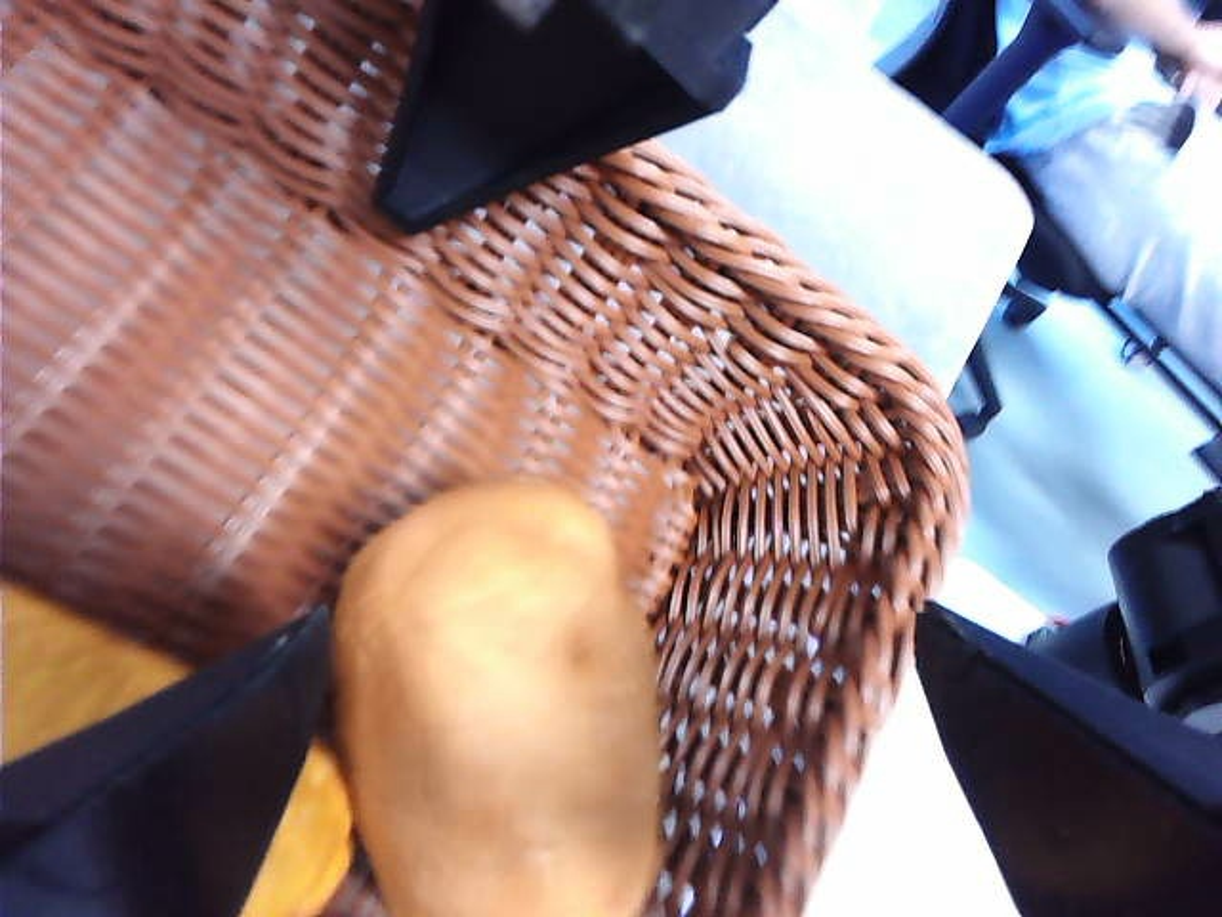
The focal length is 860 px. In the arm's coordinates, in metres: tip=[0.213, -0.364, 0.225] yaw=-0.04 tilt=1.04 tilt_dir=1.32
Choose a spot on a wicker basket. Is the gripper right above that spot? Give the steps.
Wicker basket: pixel (249, 371)
Going straight down, the gripper lands at: (529, 751)
Gap right in the picture ≈ -0.073 m
Gap up in the picture ≈ 0.083 m
Picture right, in the arm's axes = (cos(yaw), sin(yaw)) = (cos(-0.04), sin(-0.04)) = (0.999, -0.040)
Picture up, in the arm's axes = (-sin(yaw), cos(yaw)) = (0.040, 0.999)
Move = gap right × picture right + gap up × picture up = -0.073 × (0.999, -0.040) + 0.083 × (0.040, 0.999) = (-0.070, 0.086) m
Target = tip + move = (0.213, -0.364) + (-0.070, 0.086) = (0.143, -0.278) m
Distance to move = √((-0.070)² + 0.086²) = 0.111 m
Lined up (within 0.02 m)? 0.111 ≥ 0.02, so no
